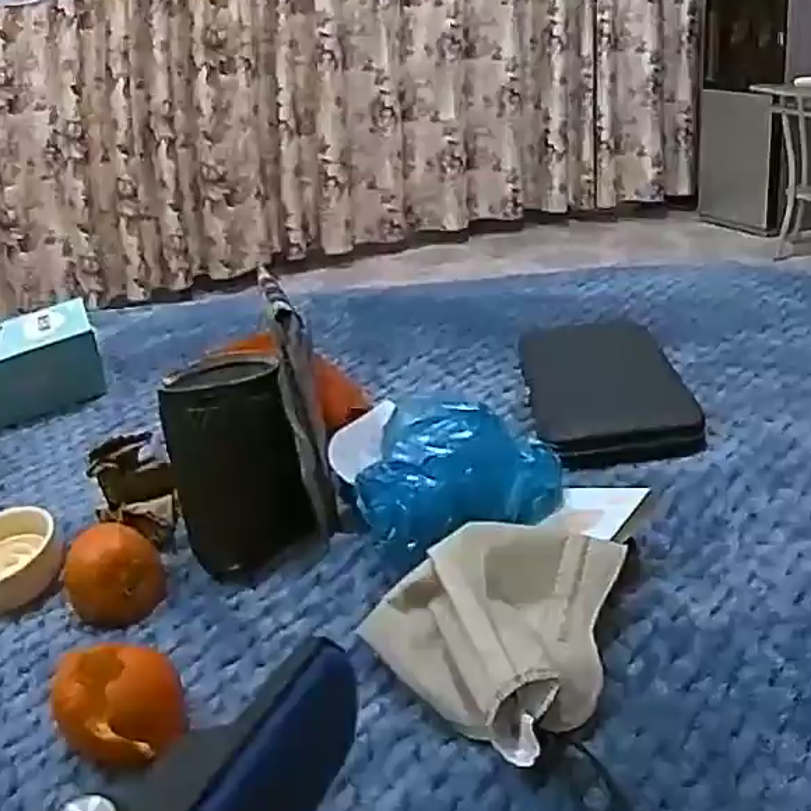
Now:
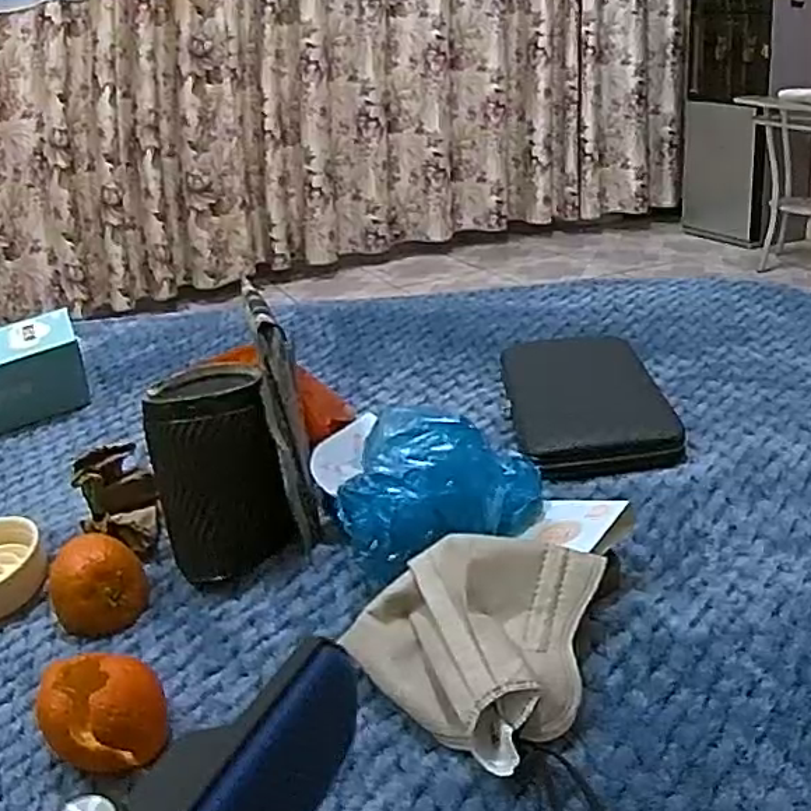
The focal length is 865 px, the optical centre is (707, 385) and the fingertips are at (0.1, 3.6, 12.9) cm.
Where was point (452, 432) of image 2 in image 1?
[470, 420]
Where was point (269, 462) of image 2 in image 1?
[286, 450]
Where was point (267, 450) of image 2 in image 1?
[285, 439]
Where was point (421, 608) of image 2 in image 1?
[440, 597]
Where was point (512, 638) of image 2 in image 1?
[532, 627]
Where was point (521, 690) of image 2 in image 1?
[542, 679]
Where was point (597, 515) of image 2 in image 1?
[618, 503]
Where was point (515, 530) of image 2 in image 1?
[534, 518]
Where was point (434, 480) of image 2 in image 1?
[453, 468]
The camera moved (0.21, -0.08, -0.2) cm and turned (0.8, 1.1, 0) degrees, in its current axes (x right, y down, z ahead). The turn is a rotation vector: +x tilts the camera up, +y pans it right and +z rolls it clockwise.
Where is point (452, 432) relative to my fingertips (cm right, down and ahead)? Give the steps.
Same point in image 1: (470, 420)
Lens distortion: small
Corrected for the turn = (470, 420) rotated by (-0.8, -1.1, 0) degrees = (452, 432)
Disparity in x = 452 − 452 = 0 px, too small to triangulate
Depth by eye ≈ 31.5 cm
Right of the camera ≈ -9.6 cm
Down from the camera ≈ 1.8 cm
From the fingertips = (right, down, depth) − fingertips = (-9.6, 1.8, 31.5) − (0.1, 3.6, 12.9) = (-9.7, -1.8, 18.6) cm
If I closed now, would that point be between the fingertips? no
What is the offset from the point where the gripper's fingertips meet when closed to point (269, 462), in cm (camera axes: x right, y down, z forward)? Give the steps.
Same point in image 1: (286, 450)
Lens distortion: too large to triangulate
Depth by eye ≈ 31.7 cm
Right of the camera ≈ -17.8 cm
Down from the camera ≈ 3.1 cm
From the fingertips = (right, down, depth) − fingertips = (-17.8, 3.1, 31.7) − (0.1, 3.6, 12.9) = (-17.9, -0.5, 18.8) cm
If I closed now, would that point be between the fingertips? no
